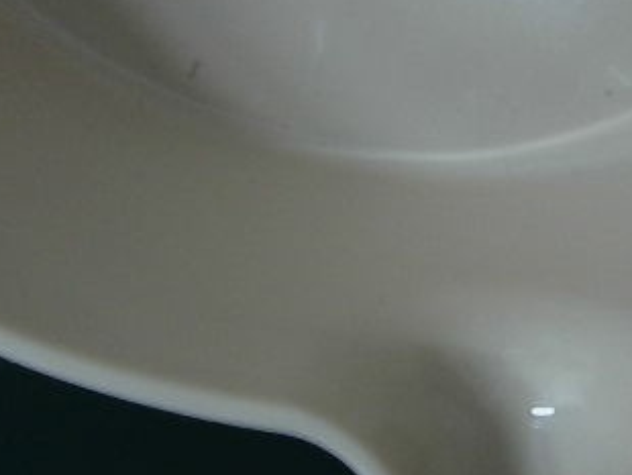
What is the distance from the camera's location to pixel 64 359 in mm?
114

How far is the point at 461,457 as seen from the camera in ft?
0.406

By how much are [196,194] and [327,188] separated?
2.0cm

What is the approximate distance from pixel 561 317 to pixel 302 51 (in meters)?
0.062

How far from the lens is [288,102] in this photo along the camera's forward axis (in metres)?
0.158

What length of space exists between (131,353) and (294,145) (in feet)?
0.174

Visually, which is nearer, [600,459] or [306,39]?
[600,459]

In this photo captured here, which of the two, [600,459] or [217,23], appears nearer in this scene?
[600,459]

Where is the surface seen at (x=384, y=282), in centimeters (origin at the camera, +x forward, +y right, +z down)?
(13.6, 1.0, 0.6)

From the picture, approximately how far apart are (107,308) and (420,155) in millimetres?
58

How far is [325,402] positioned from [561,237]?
0.044 m

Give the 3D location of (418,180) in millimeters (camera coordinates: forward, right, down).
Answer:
(152, 17, -9)

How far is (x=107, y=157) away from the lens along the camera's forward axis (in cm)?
14.9

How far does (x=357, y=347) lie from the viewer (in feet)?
0.418

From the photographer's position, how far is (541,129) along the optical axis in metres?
0.152

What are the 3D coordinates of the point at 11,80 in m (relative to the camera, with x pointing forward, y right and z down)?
(0.153, -0.047, -0.025)

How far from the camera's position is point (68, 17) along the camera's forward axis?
16.1 cm

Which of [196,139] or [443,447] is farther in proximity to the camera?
[196,139]

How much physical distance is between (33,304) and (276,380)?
0.031m

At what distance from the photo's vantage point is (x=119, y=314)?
0.124 m

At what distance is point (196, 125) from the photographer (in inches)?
6.23
